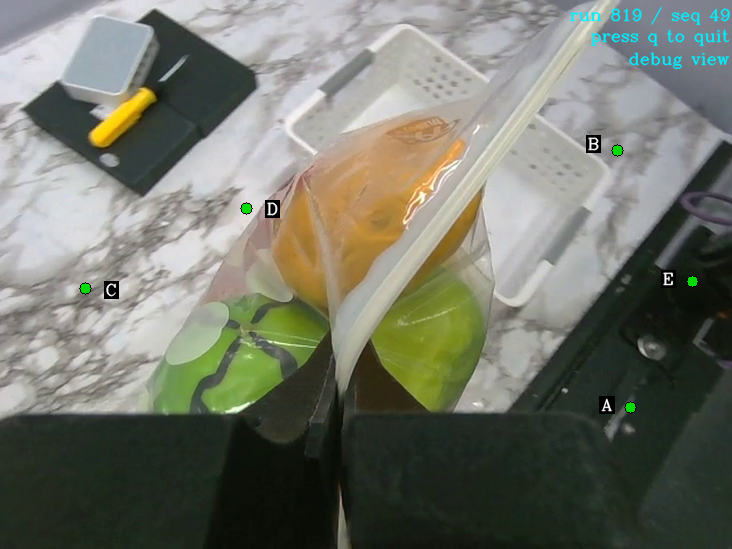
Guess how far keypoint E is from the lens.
48.5 cm.
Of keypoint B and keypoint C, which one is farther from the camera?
Keypoint B.
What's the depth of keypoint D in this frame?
50.2 cm.
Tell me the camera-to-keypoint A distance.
47.7 cm.
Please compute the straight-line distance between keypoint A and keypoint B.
33.6 cm.
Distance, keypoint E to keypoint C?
64.3 cm.
